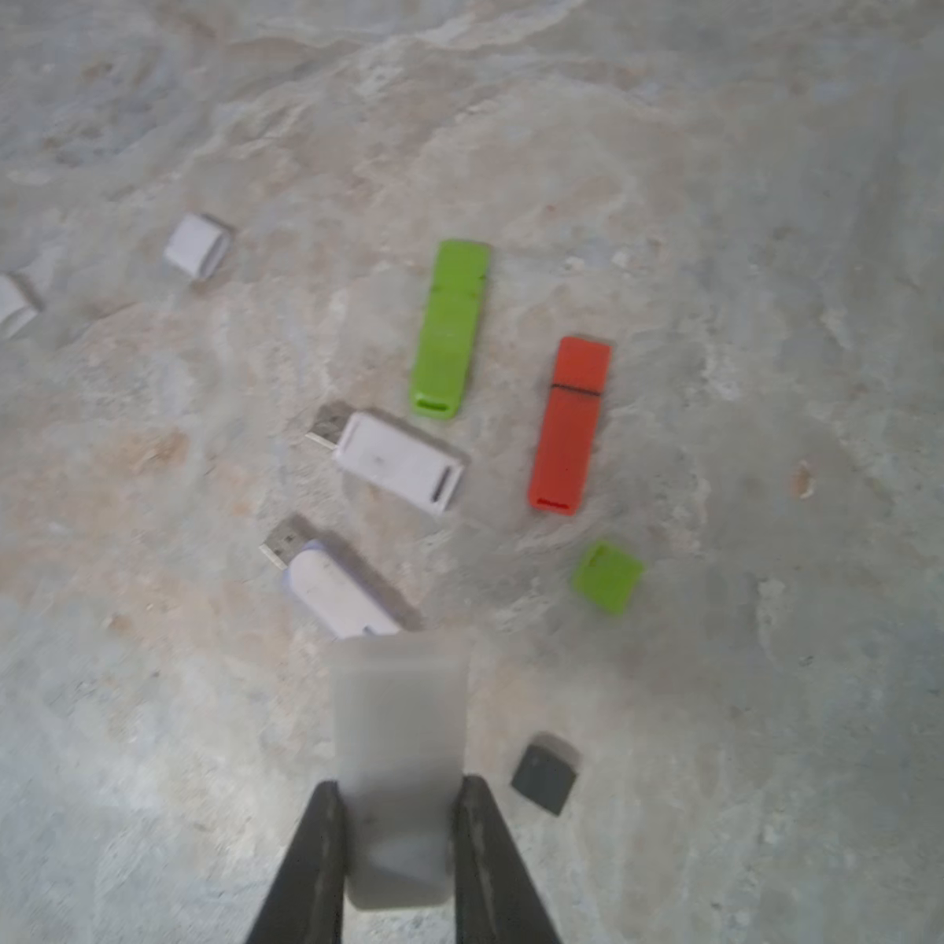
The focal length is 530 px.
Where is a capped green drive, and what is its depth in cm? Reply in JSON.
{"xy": [452, 326], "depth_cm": 18.9}
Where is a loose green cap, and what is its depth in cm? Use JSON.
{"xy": [607, 577], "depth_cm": 17.7}
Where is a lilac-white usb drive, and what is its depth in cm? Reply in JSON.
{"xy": [334, 589], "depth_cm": 19.0}
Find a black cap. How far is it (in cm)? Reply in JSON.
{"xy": [543, 772], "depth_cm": 17.3}
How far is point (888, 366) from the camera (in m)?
0.182
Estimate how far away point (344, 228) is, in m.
0.207
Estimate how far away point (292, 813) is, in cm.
18.3
